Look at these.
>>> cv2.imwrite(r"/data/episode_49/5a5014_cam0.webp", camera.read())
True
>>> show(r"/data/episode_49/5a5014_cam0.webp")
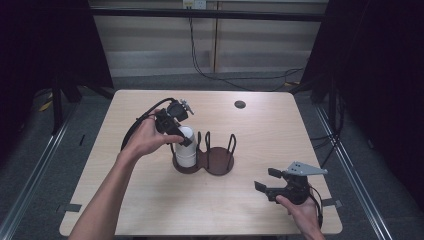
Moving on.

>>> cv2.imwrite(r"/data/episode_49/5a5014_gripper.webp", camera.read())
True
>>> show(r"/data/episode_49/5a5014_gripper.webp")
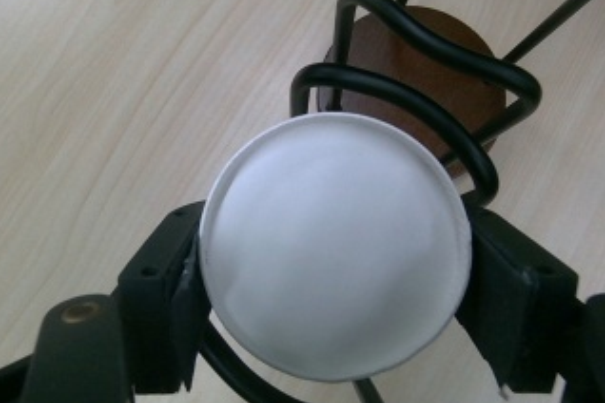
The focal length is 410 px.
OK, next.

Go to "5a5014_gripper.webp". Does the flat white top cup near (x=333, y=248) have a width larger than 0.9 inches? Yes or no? yes
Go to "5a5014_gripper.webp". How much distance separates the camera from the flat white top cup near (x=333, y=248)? ~3.3 inches
